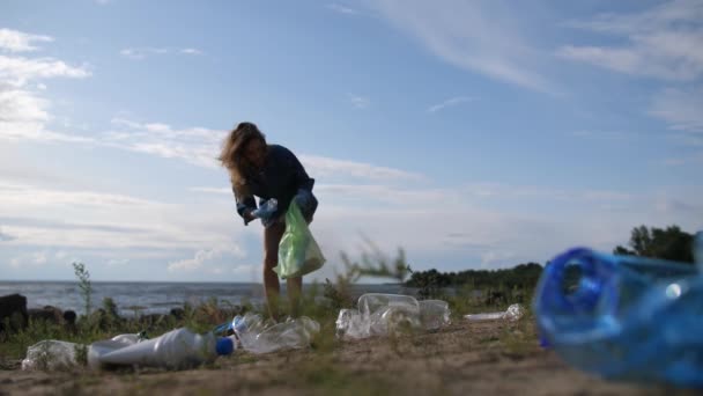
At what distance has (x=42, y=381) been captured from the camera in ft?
11.4

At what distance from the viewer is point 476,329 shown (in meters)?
4.61

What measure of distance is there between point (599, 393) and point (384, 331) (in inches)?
103

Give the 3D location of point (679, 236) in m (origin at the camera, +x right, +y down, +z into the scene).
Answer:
(2.92, 0.35, 5.68)

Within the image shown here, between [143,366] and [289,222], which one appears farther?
[289,222]

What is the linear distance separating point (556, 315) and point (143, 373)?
2.18 metres

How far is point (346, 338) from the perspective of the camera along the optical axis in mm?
4609

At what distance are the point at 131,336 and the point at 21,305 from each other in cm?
868

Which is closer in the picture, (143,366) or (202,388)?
(202,388)

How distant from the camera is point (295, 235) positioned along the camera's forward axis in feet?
14.4

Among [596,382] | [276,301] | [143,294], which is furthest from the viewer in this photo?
[143,294]

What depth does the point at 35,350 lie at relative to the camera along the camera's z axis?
443 cm

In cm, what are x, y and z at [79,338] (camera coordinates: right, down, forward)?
(-203, 105, 475)

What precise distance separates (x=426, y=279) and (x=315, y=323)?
3.15 m

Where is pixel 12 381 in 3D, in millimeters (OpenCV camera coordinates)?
(-1960, 1059, 3680)

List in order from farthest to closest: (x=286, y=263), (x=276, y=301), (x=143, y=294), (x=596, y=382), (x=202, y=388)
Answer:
(x=143, y=294) → (x=286, y=263) → (x=276, y=301) → (x=202, y=388) → (x=596, y=382)

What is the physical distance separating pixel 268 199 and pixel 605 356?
3298mm

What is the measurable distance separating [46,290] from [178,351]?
50.8m

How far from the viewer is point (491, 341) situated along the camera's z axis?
3678 mm

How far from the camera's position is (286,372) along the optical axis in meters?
2.71

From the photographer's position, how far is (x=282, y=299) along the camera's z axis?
3.34 m

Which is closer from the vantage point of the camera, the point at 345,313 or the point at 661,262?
the point at 661,262

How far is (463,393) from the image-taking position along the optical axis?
212 centimetres
